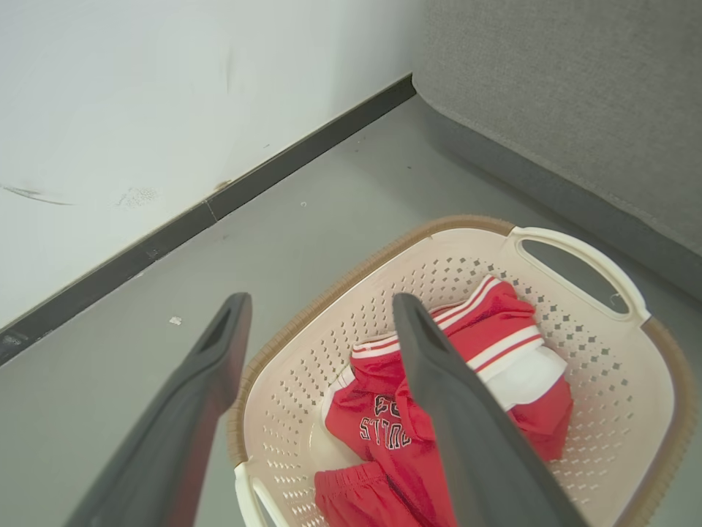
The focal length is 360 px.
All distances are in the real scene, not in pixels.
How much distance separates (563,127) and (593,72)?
55mm

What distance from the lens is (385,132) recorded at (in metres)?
0.61

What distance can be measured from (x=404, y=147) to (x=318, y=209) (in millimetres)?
185

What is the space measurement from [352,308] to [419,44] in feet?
1.10

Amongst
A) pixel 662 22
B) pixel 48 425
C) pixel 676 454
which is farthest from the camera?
pixel 48 425

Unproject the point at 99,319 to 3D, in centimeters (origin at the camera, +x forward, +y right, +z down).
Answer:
(43.5, -32.1, 7.2)

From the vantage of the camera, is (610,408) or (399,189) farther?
(399,189)

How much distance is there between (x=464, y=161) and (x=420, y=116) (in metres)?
0.13

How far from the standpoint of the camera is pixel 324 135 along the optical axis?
0.56 m

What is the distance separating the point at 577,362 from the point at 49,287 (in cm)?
57.9

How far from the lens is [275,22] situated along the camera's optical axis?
1.289 feet

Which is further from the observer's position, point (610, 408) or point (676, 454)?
point (610, 408)

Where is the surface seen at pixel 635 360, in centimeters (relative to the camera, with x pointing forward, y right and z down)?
(26.5, 20.7, 7.1)

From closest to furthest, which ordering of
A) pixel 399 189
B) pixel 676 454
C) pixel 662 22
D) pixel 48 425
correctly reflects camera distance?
pixel 676 454
pixel 662 22
pixel 48 425
pixel 399 189

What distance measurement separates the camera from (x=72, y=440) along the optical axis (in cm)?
35.5

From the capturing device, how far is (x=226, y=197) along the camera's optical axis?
0.51 m

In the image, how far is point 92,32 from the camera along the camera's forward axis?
28.5cm

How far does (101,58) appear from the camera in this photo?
30.2cm

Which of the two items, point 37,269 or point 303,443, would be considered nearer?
point 303,443

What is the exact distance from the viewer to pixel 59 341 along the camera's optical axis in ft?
1.38

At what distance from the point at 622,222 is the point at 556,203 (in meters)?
0.07

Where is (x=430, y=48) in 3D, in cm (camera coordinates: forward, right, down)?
(41.0, 9.3, -25.0)

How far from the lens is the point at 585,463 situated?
28.0cm
